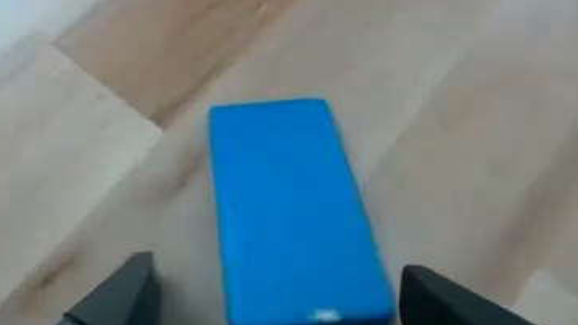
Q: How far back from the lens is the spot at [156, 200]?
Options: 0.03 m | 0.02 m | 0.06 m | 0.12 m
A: 0.12 m
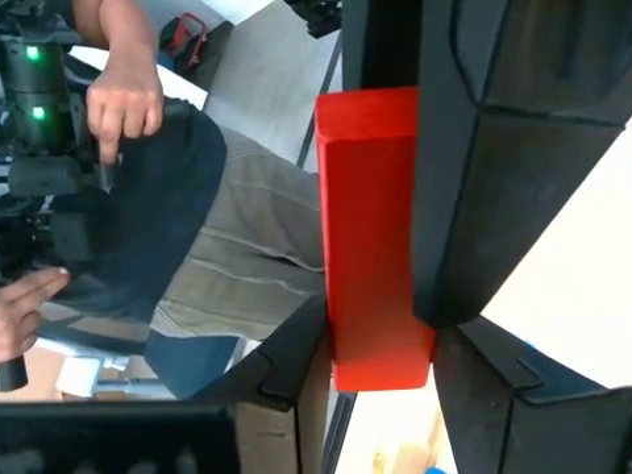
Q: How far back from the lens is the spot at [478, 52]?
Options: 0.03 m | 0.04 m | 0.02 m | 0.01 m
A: 0.04 m
